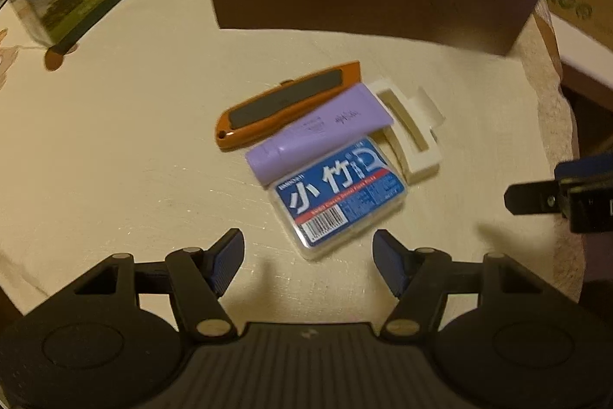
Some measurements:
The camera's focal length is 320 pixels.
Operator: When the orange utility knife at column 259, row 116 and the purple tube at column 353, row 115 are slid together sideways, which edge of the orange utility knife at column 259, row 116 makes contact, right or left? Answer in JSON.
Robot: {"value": "right"}
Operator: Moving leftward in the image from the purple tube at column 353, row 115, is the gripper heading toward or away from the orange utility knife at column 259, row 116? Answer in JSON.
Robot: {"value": "toward"}
